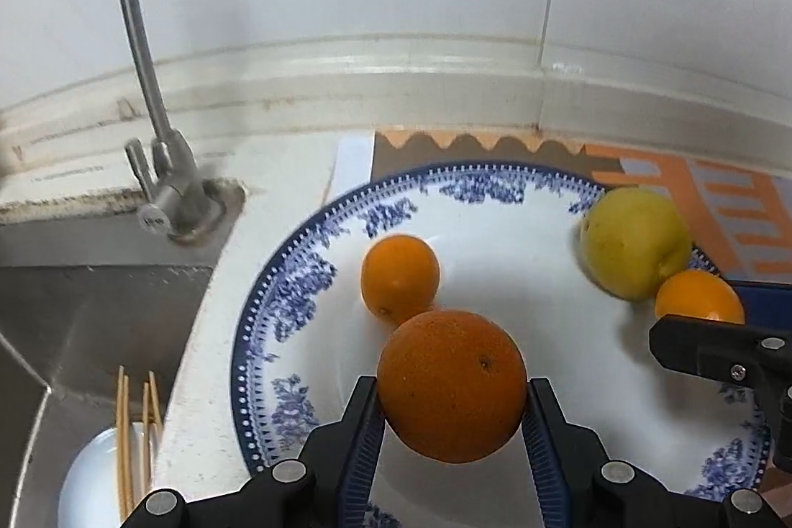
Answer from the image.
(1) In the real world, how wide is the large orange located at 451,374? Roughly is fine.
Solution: I'd estimate 4 cm.
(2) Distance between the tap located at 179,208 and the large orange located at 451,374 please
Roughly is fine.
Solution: About 20 cm.
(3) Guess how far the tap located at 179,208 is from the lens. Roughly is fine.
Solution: It's about 21 cm away.
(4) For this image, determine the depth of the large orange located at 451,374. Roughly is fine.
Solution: Estimated at 10 cm.
